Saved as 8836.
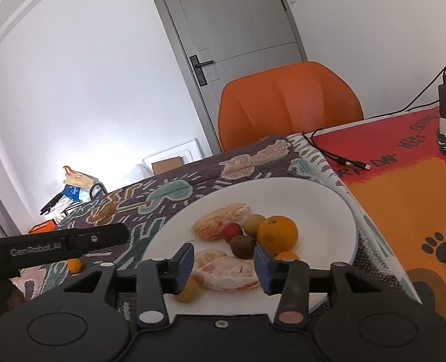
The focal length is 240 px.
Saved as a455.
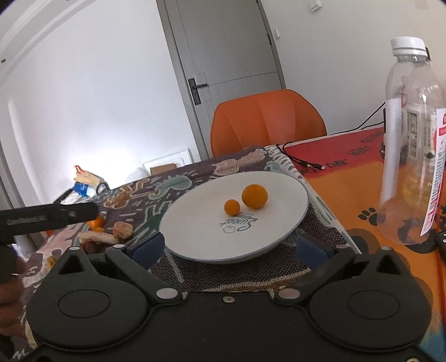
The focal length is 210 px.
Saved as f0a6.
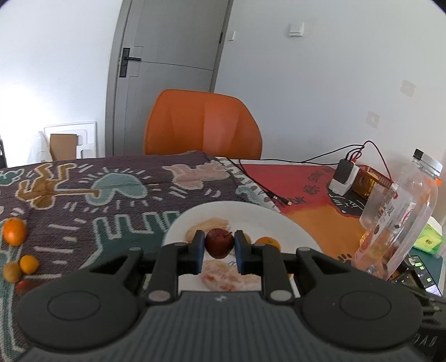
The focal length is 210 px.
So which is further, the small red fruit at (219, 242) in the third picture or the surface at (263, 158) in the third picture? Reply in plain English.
Between the small red fruit at (219, 242) in the third picture and the surface at (263, 158) in the third picture, the one lying at greater depth is the surface at (263, 158) in the third picture.
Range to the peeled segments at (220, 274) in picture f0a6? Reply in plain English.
The peeled segments at (220, 274) in picture f0a6 lies at roughly 21.3 cm from the camera.
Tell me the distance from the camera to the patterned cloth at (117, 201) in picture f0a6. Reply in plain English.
Seen from the camera, the patterned cloth at (117, 201) in picture f0a6 lies at a depth of 31.7 cm.
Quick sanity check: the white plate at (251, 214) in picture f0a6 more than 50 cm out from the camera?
No
